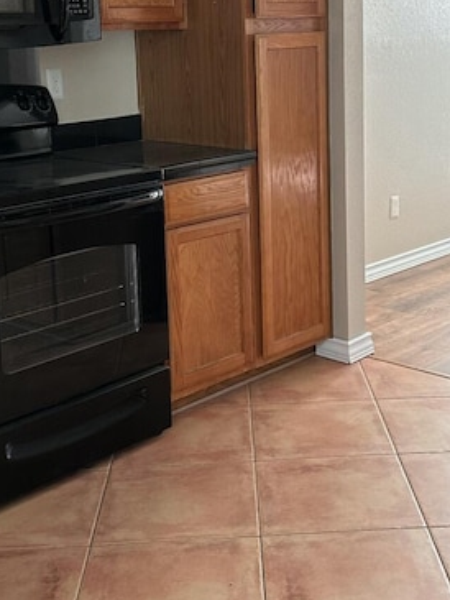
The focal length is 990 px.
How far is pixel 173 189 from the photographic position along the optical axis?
3.32 metres

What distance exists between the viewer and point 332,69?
377 cm

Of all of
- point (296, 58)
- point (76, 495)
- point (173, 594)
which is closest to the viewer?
point (173, 594)

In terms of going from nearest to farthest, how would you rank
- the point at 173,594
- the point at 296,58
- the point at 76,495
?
the point at 173,594 < the point at 76,495 < the point at 296,58

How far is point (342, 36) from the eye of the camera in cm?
371

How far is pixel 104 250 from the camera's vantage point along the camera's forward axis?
10.2ft

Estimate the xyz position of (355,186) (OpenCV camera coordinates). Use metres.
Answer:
(0.52, -0.45, 3.91)

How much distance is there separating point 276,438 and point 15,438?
0.88 m

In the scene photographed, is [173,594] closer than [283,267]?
Yes

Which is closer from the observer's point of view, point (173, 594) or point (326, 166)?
point (173, 594)

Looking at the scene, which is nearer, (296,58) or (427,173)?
(296,58)

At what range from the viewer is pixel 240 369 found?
12.2ft

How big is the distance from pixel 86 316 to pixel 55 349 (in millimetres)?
148

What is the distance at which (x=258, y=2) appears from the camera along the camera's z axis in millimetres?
3443

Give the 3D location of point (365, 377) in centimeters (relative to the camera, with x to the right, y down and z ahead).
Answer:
(55, 29, 387)

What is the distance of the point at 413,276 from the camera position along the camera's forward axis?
5.29 meters

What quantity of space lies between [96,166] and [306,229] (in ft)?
3.11

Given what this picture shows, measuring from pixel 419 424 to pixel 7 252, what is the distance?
1.51 metres

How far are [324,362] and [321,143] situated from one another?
2.92 feet

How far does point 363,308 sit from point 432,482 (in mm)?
1178

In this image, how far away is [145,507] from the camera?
2.96m

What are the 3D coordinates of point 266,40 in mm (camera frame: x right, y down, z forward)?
(152, -942, 3514)

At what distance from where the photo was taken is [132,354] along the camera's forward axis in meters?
3.27
